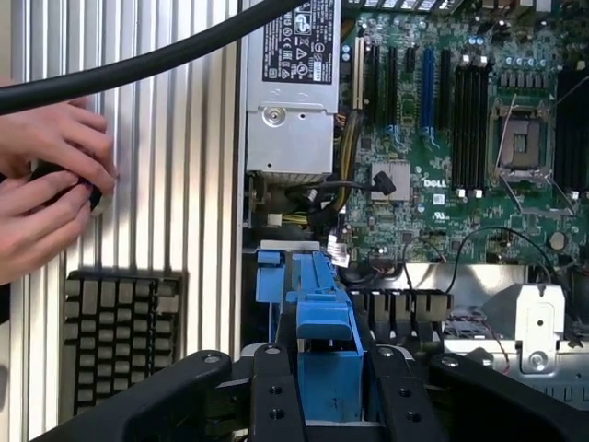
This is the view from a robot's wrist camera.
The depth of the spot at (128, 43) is 421 mm.
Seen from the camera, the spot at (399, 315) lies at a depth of 346 mm.
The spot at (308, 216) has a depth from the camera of 347 mm.
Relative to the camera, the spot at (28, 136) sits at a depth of 331 mm.
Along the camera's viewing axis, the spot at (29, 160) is 353 mm out.
